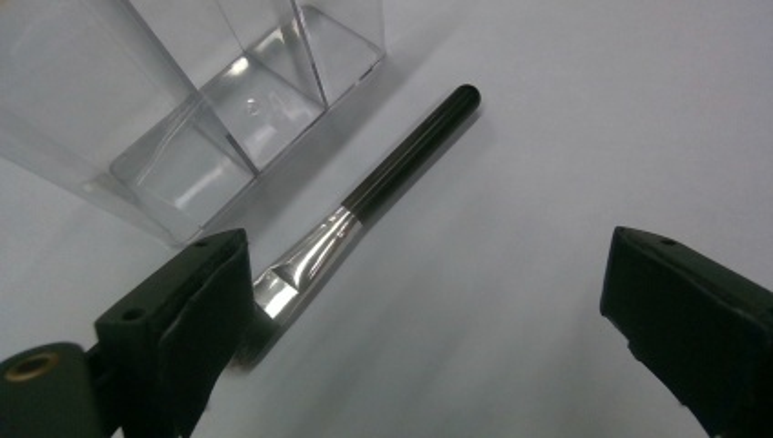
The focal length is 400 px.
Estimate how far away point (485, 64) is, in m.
0.179
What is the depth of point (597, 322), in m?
0.135
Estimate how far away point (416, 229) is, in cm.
15.1
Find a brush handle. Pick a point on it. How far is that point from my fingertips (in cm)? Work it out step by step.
Where the fingertips would meet: pixel (420, 245), depth ≈ 11.4 cm
Brush handle: pixel (407, 159), depth ≈ 15.2 cm
Forward = object depth - fingertip depth = 15.2 - 11.4 = 3.8 cm
Right of the fingertips ≈ -0.2 cm
Down from the fingertips ≈ -3.0 cm
Straight-line distance = sqrt(forward^2 + right^2 + down^2) = sqrt(3.8^2 + (-0.2)^2 + (-3.0)^2) = 4.8 cm
